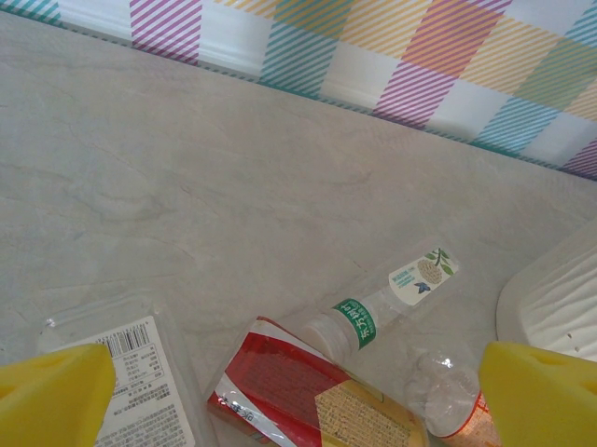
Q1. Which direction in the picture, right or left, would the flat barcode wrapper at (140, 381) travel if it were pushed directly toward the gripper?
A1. right

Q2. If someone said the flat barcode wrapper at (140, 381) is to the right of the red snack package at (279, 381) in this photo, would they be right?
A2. no

